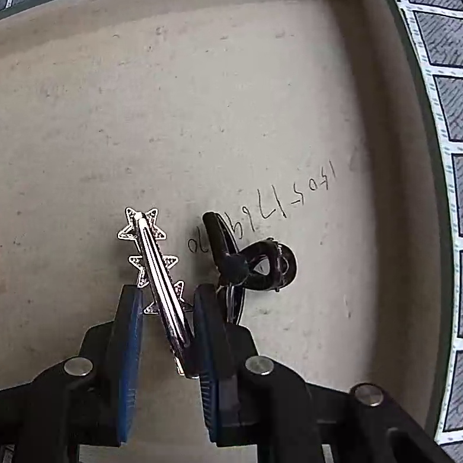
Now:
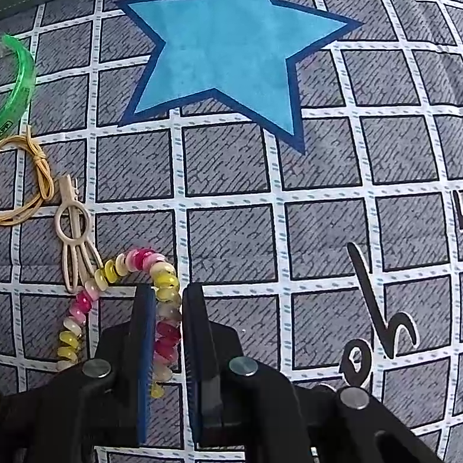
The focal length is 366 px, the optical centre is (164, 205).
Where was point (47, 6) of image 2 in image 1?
hidden
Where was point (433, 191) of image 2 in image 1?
out of view
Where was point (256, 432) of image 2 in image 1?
on the gripper
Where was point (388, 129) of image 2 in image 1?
out of view
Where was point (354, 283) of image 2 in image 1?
out of view
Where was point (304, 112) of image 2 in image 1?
out of view
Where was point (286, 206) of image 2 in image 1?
out of view
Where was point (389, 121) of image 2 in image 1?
out of view
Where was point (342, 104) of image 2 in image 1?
out of view
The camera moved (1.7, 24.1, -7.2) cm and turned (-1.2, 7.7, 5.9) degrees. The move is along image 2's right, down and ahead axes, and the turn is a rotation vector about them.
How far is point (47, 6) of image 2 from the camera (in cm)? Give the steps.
Same point in image 1: hidden, so can't triangulate
Depth by eye: about 21.1 cm
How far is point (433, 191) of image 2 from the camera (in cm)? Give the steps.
Same point in image 1: out of view, so can't triangulate
Depth by eye: about 13.8 cm
